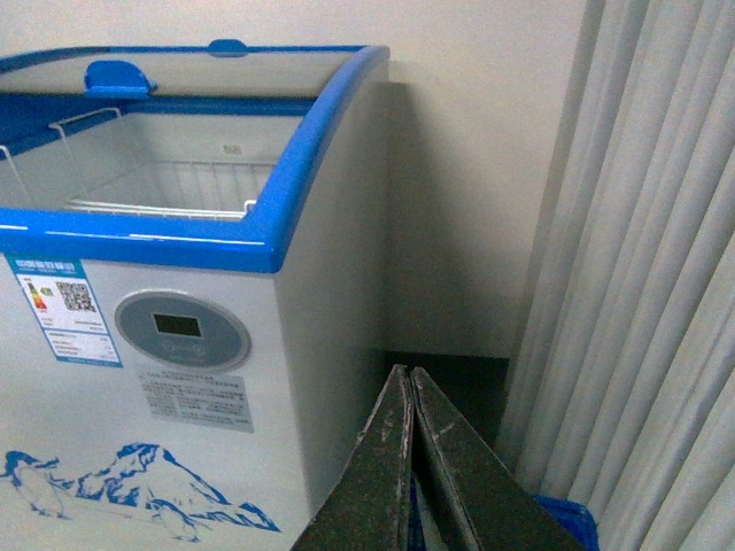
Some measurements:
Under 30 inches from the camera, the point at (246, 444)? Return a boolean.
True
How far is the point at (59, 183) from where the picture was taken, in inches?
26.1 inches
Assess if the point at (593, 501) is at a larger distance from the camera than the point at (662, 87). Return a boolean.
True
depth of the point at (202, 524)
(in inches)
19.6 inches
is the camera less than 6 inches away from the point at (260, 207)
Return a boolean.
False
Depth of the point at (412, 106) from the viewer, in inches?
31.5 inches
